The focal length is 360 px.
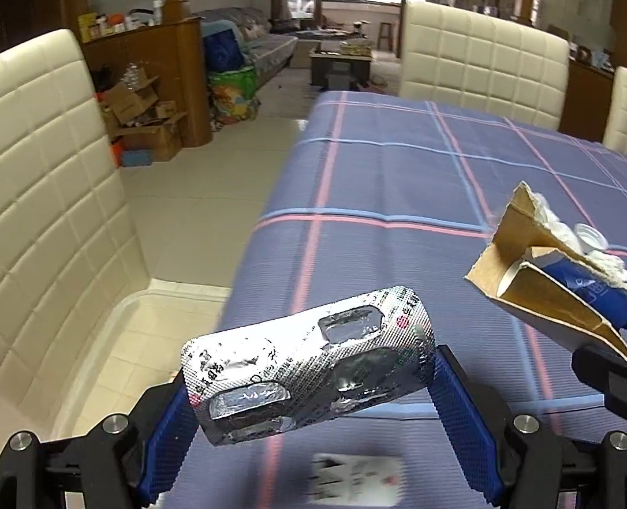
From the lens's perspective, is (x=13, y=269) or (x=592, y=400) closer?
(x=592, y=400)

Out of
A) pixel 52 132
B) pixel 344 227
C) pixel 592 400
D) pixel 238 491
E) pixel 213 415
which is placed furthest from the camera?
pixel 52 132

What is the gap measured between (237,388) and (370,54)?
349.0cm

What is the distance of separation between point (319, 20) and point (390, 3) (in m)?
1.207

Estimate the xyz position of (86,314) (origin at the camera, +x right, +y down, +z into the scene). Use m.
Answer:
(-0.354, 0.090, 0.467)

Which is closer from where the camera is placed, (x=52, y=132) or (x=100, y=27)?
(x=52, y=132)

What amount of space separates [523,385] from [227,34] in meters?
2.810

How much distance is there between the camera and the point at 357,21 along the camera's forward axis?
194.57 inches

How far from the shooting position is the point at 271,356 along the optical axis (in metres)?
0.094

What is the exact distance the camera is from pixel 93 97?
41.0 cm

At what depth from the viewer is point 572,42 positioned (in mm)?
1532

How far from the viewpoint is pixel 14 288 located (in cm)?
31.9

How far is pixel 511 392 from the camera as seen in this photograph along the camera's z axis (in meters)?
0.172

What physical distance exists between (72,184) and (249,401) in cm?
47.4

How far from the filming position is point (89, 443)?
0.201 feet

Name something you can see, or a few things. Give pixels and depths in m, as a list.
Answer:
- purple plaid tablecloth (379, 172): 0.357 m

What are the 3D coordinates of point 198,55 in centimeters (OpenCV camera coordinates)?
(-72.1, -124.8, 189.3)

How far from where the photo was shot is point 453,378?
9.1 centimetres
